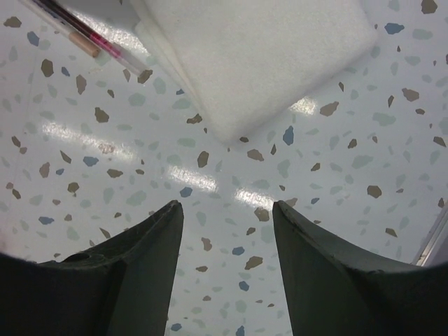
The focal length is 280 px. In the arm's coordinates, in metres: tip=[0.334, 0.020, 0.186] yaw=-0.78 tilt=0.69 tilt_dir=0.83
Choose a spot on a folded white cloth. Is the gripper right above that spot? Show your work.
Folded white cloth: pixel (260, 55)
Where the gripper would land: (232, 158)
Error right in the picture ≈ 0.027 m
Error up in the picture ≈ 0.107 m
Picture right, in the arm's axes = (cos(yaw), sin(yaw)) = (cos(-0.78), sin(-0.78)) = (0.711, -0.703)
Picture up, in the arm's axes = (-sin(yaw), cos(yaw)) = (0.703, 0.711)
Move = error right × picture right + error up × picture up = 0.027 × (0.711, -0.703) + 0.107 × (0.703, 0.711) = (0.094, 0.057) m
Goal = tip + move = (0.334, 0.020) + (0.094, 0.057) = (0.428, 0.077) m
Length of the move = √(0.094² + 0.057²) = 0.110 m
Lined up (within 0.02 m)? 0.110 ≥ 0.02, so no
